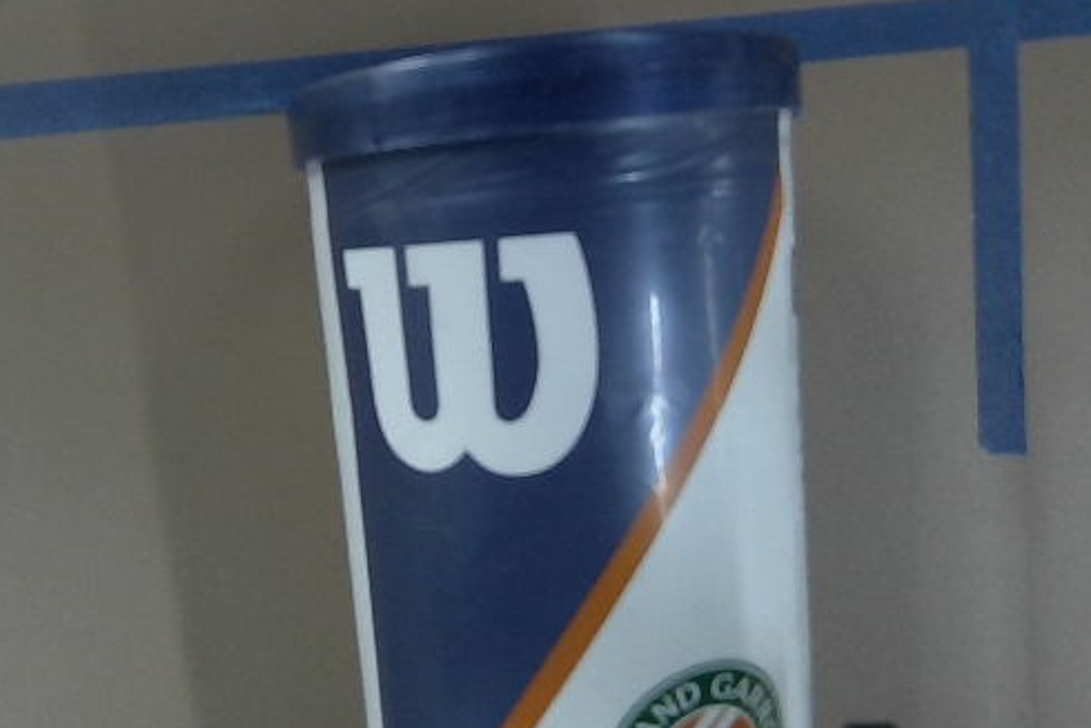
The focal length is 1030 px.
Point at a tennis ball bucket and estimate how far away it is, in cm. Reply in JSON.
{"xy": [553, 217], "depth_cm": 13.1}
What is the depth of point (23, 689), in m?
0.210
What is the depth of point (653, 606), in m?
0.138
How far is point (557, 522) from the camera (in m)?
0.136
